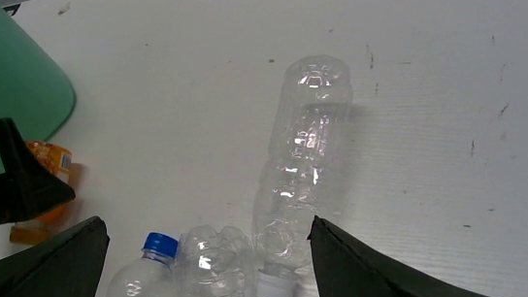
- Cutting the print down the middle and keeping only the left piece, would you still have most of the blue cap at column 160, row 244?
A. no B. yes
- B
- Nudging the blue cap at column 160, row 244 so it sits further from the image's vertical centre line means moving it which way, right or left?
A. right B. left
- B
